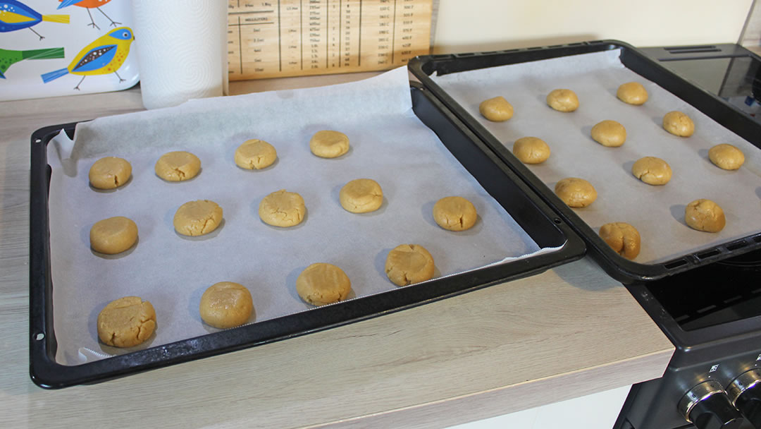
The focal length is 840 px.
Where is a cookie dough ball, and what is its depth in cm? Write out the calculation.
Position in the image: (126, 322)
Edge pixels: (97, 331), (155, 312)
Span in pixels = √((155 - 97)² + (331 - 312)²) = 61 px
True span ≈ 4.7 cm
Depth = focal length · true span / span in pixels = 840 · 4.7 / 61 = 64.7 cm
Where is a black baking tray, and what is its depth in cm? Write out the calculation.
Position in the image: (304, 320)
Edge pixels: (29, 320), (559, 217)
Span in pixels = √((559 - 29)² + (320 - 217)²) = 540 px
True span ≈ 42.7 cm
Depth = focal length · true span / span in pixels = 840 · 42.7 / 540 = 66.4 cm
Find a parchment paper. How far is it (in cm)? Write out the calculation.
Position in the image: (242, 194)
Edge pixels: (51, 240), (474, 179)
Span in pixels = √((474 - 51)² + (240 - 179)²) = 427 px
True span ≈ 40.2 cm
Depth = focal length · true span / span in pixels = 840 · 40.2 / 427 = 79.1 cm
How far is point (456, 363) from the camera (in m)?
0.633
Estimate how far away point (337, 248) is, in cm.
75.3
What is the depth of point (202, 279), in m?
0.711
